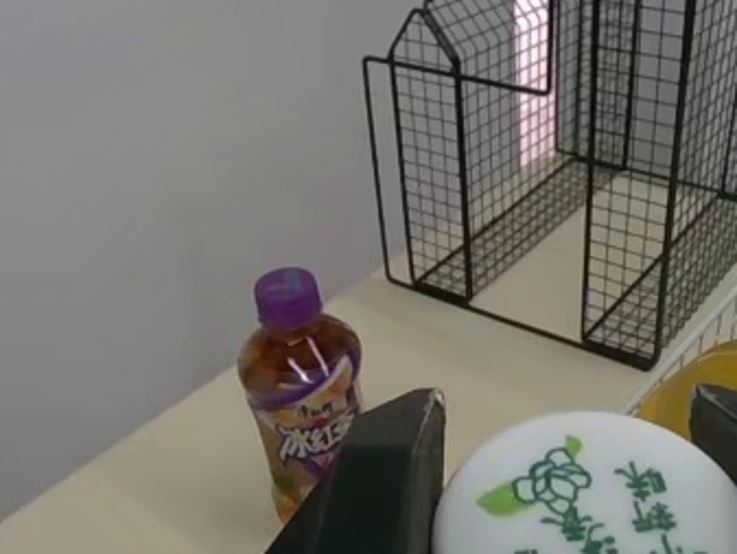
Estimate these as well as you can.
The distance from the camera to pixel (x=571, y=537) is 7.3 centimeters.
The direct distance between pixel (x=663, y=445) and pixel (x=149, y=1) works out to 65.0 centimeters.
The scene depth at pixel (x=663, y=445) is 8.0 centimeters.
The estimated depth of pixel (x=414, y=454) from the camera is 7.7 centimeters.
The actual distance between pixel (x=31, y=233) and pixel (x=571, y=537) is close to 64.7 centimeters.
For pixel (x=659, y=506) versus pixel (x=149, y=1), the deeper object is pixel (x=149, y=1).
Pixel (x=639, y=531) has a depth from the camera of 7.3 centimeters.
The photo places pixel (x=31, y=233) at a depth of 66.4 centimeters.
